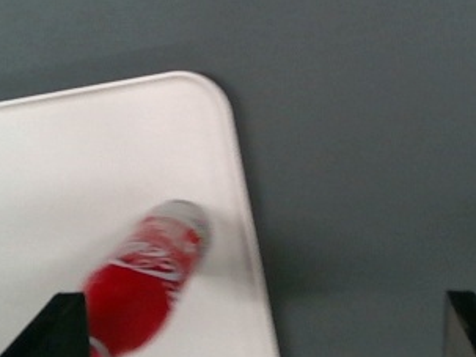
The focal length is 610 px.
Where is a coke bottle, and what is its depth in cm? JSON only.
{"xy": [131, 294], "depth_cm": 29.5}
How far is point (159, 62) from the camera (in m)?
0.421
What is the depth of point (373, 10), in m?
0.409
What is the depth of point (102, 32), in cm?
42.0
